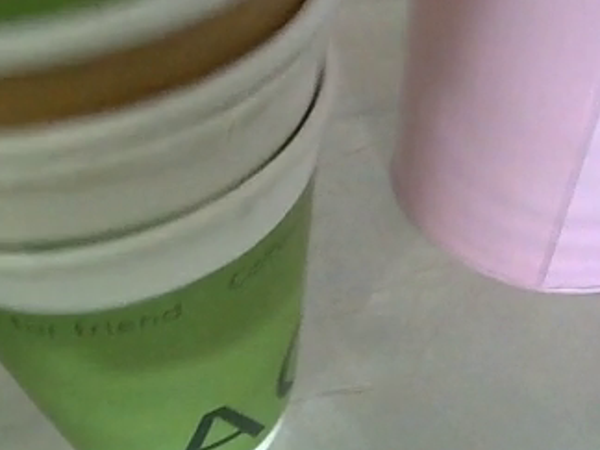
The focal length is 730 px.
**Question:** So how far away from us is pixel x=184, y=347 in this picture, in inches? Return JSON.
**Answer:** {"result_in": 5.3}

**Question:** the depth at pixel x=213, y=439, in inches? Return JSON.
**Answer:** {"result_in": 6.7}

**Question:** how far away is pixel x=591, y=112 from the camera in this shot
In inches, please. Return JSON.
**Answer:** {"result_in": 7.0}

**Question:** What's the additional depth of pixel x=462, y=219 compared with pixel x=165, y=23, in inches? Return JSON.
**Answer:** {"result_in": 5.6}

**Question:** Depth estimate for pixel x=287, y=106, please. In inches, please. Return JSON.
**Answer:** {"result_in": 4.4}

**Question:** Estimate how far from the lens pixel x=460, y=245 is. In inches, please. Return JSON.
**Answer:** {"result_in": 9.2}

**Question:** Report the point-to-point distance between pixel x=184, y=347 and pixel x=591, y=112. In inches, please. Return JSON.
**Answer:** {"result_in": 4.5}

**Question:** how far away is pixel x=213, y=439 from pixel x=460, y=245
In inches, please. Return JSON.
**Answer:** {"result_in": 4.2}

